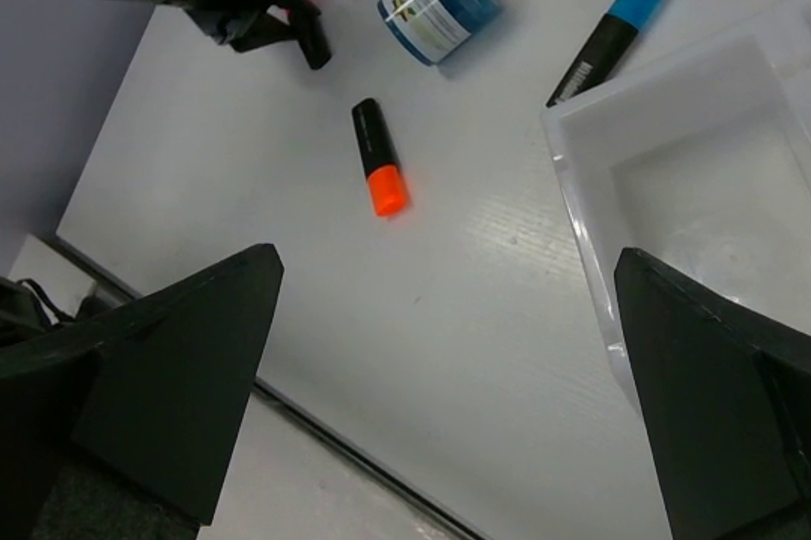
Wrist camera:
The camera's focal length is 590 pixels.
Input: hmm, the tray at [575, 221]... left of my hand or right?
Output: Right.
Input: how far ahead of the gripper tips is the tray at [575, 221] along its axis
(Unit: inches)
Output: 3.6 in.
